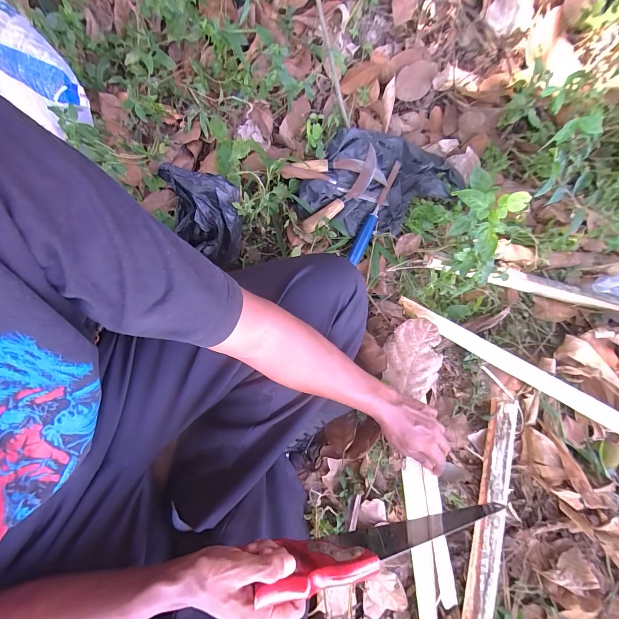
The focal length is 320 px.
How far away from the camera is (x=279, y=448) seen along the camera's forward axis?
437 mm

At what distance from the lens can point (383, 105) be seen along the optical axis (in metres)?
0.646

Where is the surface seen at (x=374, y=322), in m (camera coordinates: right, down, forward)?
(0.122, 0.024, 0.587)

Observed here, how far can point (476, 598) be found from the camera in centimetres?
47.7

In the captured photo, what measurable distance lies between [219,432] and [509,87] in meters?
0.861

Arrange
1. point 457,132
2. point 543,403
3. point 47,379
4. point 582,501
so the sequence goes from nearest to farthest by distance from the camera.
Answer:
point 47,379, point 582,501, point 543,403, point 457,132

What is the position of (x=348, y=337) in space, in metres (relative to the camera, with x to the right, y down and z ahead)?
(0.053, 0.039, 0.431)

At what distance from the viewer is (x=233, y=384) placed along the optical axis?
426 millimetres

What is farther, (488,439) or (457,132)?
(457,132)

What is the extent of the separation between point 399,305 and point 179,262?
44.8 cm

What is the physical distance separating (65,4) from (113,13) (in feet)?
0.258

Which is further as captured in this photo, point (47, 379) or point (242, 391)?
point (242, 391)

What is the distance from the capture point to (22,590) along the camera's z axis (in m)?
0.304

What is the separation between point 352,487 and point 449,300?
0.389 m

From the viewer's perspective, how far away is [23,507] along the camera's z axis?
0.312 m

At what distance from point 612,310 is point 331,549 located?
66.3cm

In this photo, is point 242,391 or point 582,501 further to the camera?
point 582,501

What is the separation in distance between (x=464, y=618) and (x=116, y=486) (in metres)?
0.538

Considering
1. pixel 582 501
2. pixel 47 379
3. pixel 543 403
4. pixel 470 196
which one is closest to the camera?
pixel 47 379

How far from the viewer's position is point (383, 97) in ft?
2.091

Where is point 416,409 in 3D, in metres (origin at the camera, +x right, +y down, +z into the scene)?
(0.167, 0.154, 0.489)

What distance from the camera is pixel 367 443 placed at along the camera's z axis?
0.511 m

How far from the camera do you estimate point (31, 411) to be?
0.276 m
